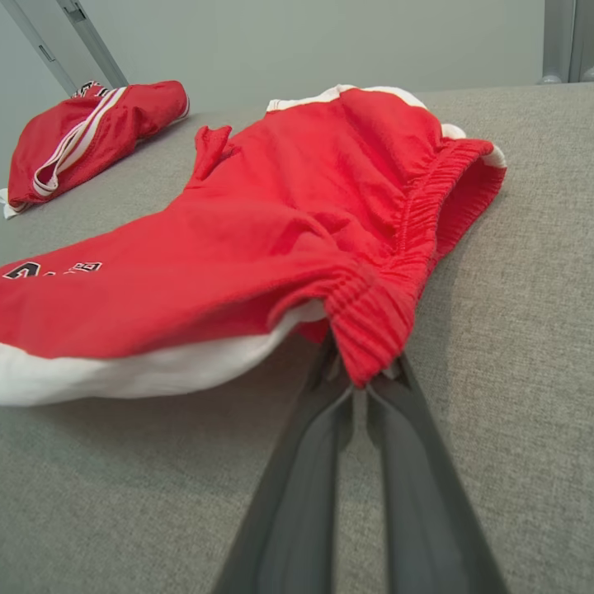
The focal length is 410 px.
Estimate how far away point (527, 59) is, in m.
0.561
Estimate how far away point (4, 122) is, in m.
0.724
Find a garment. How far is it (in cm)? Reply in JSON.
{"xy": [79, 134], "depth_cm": 41.5}
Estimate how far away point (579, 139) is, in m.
0.240
